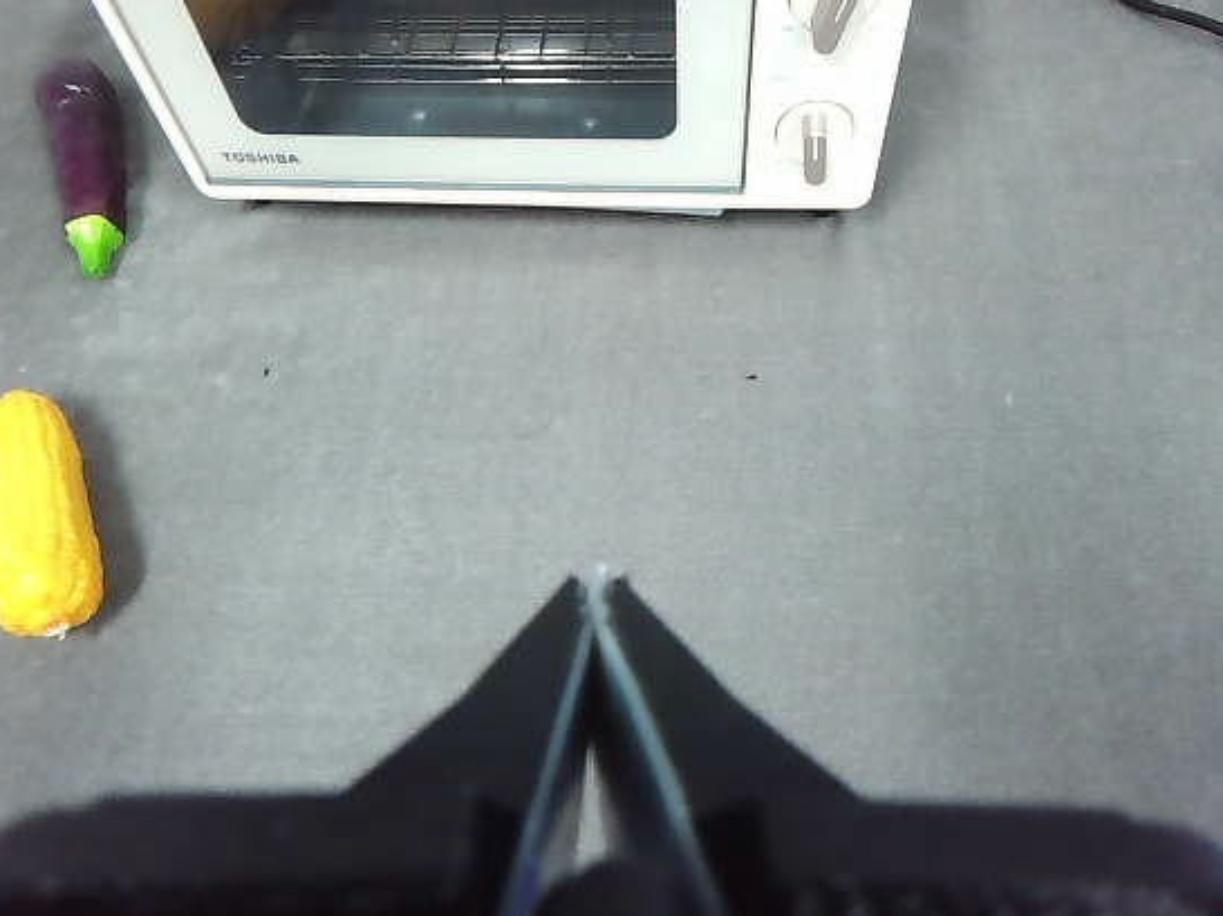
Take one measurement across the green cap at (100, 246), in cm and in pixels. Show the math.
Physical size ≈ 2.9 cm
Edge pixels: (87, 216), (109, 267)
Size in the image = √((109 - 87)² + (267 - 216)²) = 56 px
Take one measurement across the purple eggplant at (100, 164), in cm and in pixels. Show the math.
Physical size ≈ 3.8 cm
Edge pixels: (57, 174), (125, 159)
Size in the image = √((125 - 57)² + (174 - 159)²) = 70 px
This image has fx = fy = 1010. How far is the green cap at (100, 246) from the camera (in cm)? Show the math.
Distance from the camera = focal length · physical size / size in the image = 1010 · 2.9 / 56 = 52.3 cm
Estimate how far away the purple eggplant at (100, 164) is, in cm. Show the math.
Distance from the camera = focal length · physical size / size in the image = 1010 · 3.8 / 70 = 54.8 cm
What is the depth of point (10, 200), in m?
0.598
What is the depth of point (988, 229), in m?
0.547
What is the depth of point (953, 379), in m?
0.496
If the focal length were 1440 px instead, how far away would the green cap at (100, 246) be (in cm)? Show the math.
Distance from the camera = focal length · physical size / size in the image = 1440 · 2.9 / 56 = 74.6 cm
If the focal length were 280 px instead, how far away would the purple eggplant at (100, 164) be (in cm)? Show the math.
Distance from the camera = focal length · physical size / size in the image = 280 · 3.8 / 70 = 15.2 cm
